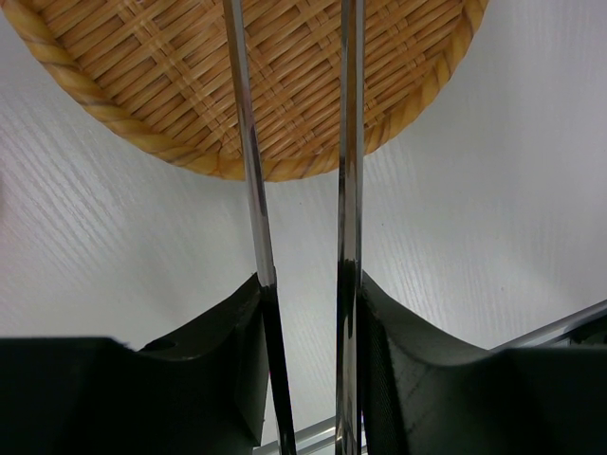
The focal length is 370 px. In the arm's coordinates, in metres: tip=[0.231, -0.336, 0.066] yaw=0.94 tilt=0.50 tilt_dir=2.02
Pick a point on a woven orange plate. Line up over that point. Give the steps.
Woven orange plate: pixel (144, 63)
Where the gripper would land: (287, 223)
Offset right in the image ~ -0.054 m
Offset up in the image ~ 0.079 m
Image right, in the arm's axes = (cos(yaw), sin(yaw)) = (cos(0.94), sin(0.94)) = (0.590, 0.808)
Image up, in the arm's axes = (-sin(yaw), cos(yaw)) = (-0.808, 0.590)
Move = offset right * image right + offset up * image up = -0.054 * (0.590, 0.808) + 0.079 * (-0.808, 0.590) = (-0.096, 0.003) m
Target = tip + move = (0.231, -0.336) + (-0.096, 0.003) = (0.135, -0.333) m
Length of the move = sqrt((-0.096)**2 + 0.003**2) = 0.096 m
Lined up before the move (within 0.02 m)? 0.096 >= 0.02, so no
